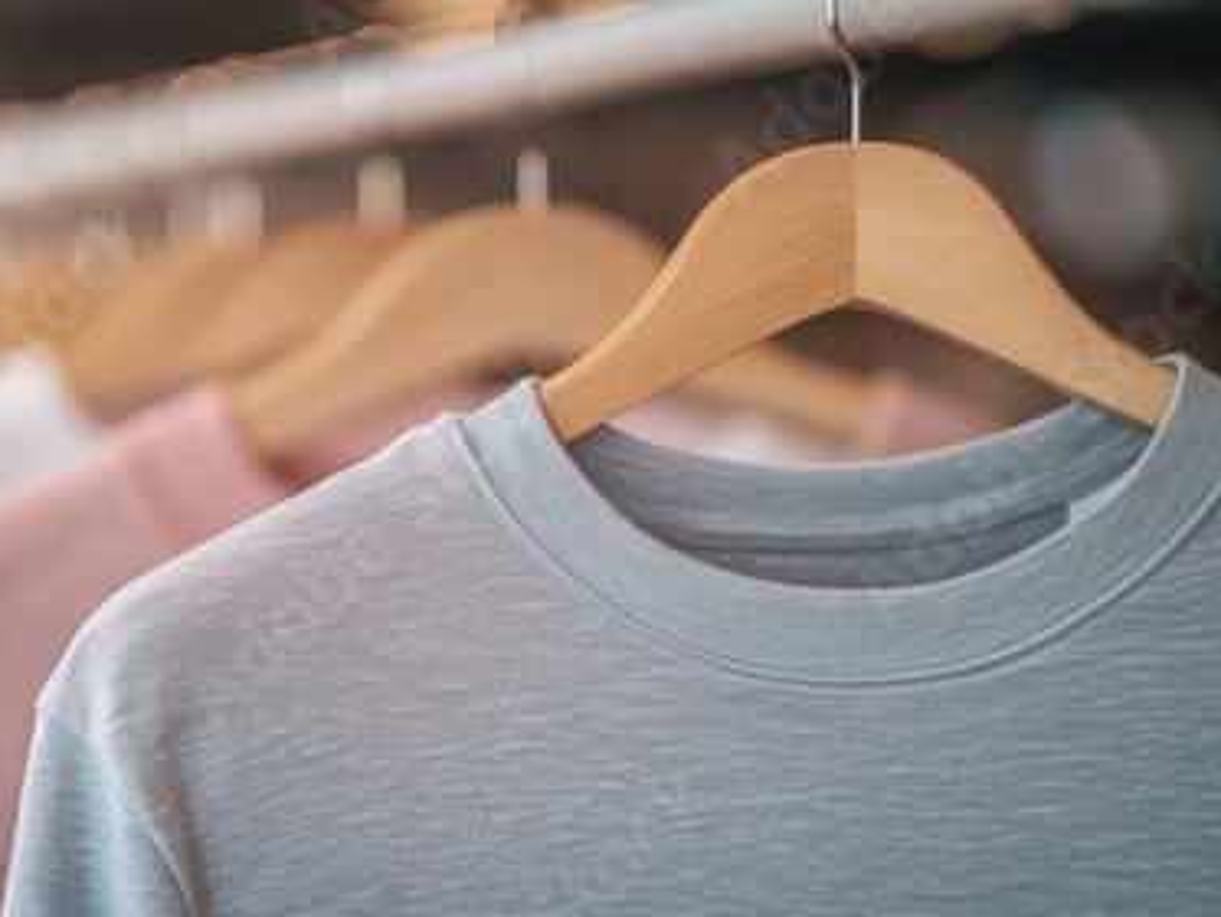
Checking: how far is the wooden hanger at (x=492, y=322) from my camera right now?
999 millimeters.

